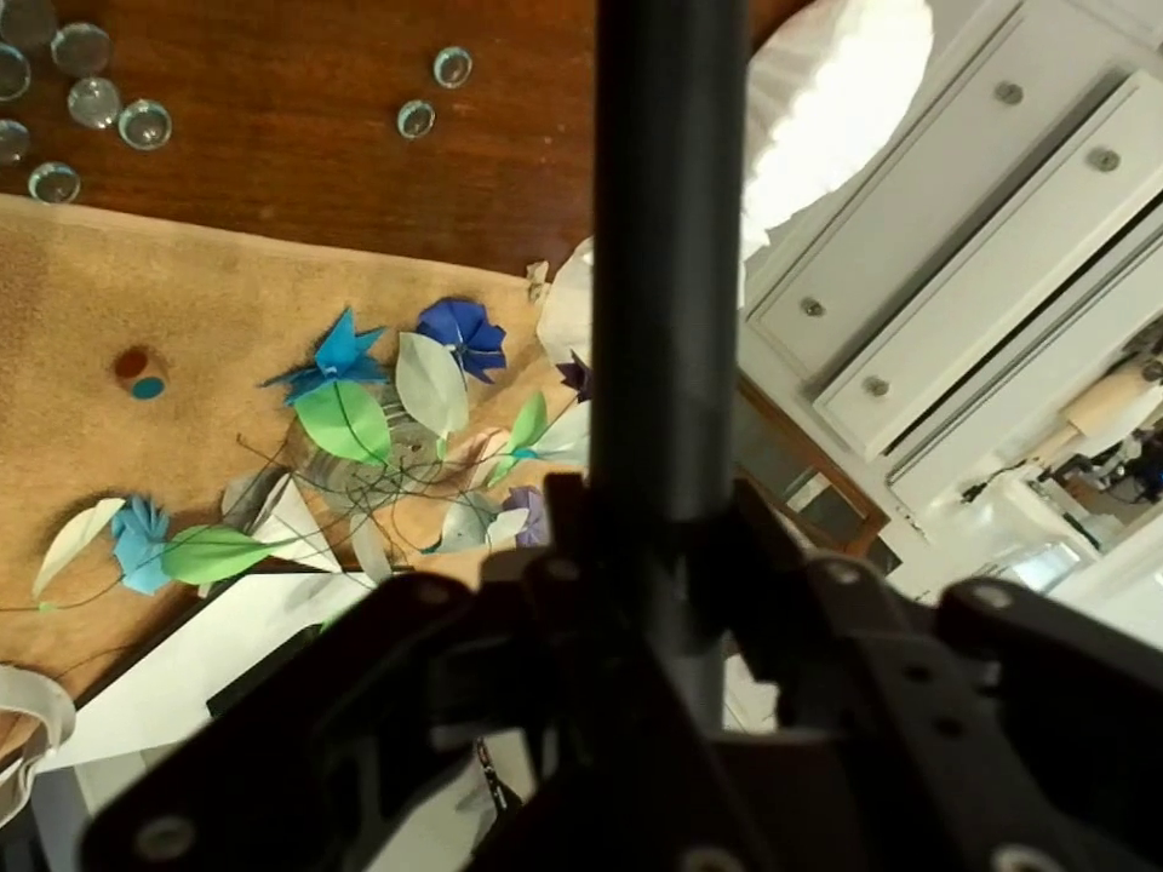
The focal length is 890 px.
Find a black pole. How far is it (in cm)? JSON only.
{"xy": [668, 40], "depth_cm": 12.2}
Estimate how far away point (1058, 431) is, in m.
1.531
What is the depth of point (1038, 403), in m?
1.411
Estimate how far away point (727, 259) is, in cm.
13.3
